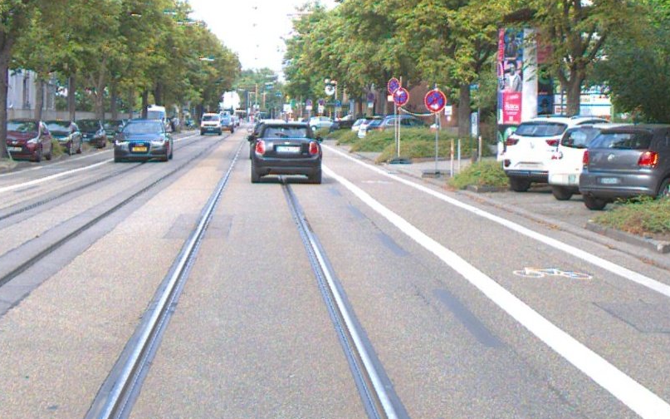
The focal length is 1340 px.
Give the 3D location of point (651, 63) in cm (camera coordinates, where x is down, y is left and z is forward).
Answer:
(-407, -927, 3937)

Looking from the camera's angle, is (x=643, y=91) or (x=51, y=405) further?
(x=643, y=91)

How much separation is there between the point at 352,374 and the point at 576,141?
19.3 metres

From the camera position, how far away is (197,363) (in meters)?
8.39

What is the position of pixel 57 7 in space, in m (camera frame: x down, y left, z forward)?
(-6.83, 9.85, 47.05)

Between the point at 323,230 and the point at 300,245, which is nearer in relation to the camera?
the point at 300,245

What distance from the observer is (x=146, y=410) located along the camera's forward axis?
7.03 metres

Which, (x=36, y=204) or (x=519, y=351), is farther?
(x=36, y=204)

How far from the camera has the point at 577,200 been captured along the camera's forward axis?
2631cm

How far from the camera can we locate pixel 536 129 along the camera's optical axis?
30.0 m

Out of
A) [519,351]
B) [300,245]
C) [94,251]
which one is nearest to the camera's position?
[519,351]

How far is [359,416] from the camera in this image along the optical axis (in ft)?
22.8

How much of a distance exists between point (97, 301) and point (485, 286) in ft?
12.1

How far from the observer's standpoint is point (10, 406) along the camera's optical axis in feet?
23.1

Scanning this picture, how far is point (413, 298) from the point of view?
11682 mm

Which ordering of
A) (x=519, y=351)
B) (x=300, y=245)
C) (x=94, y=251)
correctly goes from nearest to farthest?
(x=519, y=351) → (x=94, y=251) → (x=300, y=245)

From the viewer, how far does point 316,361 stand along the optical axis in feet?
27.9

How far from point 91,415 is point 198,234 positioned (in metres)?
10.9

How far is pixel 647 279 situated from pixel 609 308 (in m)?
2.30

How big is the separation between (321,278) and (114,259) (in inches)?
101

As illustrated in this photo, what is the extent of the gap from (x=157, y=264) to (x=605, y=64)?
97.4 feet

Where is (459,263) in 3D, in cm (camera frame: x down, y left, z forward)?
(55, -133, 1452)

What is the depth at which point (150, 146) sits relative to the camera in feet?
153
